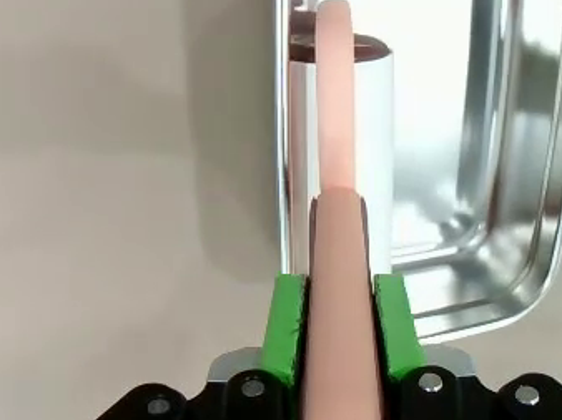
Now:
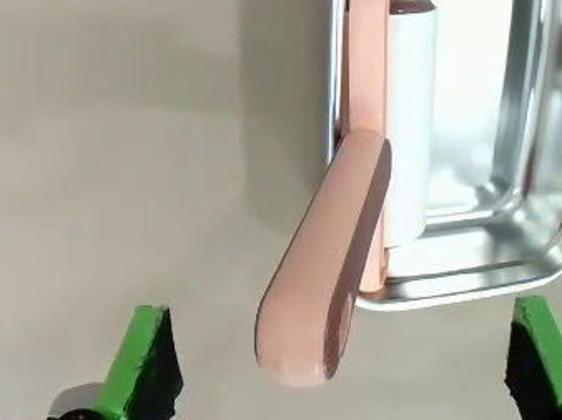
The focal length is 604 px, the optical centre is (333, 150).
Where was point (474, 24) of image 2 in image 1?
[431, 58]
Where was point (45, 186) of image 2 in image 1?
[1, 239]
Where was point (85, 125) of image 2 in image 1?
[37, 177]
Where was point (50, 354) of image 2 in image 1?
[18, 403]
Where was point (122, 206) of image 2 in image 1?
[78, 257]
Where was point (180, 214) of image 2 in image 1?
[138, 264]
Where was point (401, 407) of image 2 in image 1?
out of view
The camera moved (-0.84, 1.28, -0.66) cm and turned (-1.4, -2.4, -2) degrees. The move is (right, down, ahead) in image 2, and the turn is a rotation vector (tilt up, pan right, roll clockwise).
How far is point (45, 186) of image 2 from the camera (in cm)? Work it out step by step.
In image 1: (1, 239)
Lens distortion: too large to triangulate
Depth by eye ~ 25.8 cm
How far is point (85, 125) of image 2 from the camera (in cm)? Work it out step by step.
In image 1: (37, 177)
Lens distortion: too large to triangulate
Depth by eye ~ 25.1 cm
